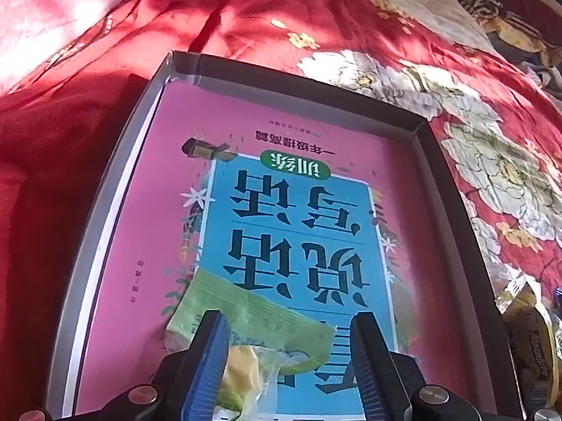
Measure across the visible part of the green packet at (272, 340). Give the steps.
Actual size ≈ 7.8 cm
Edges: (181, 300), (323, 363)
Size in pixels = √((323 - 181)² + (363 - 300)²) = 155 px
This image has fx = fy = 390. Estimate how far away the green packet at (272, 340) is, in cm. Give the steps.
Distance from the camera = focal length × actual size / size in pixels = 390 × 7.8 / 155 = 19.6 cm
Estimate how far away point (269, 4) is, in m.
0.434
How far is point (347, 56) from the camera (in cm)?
42.1
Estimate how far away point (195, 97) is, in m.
0.273
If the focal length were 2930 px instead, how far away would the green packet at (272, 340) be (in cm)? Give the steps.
Distance from the camera = focal length × actual size / size in pixels = 2930 × 7.8 / 155 = 147.4 cm
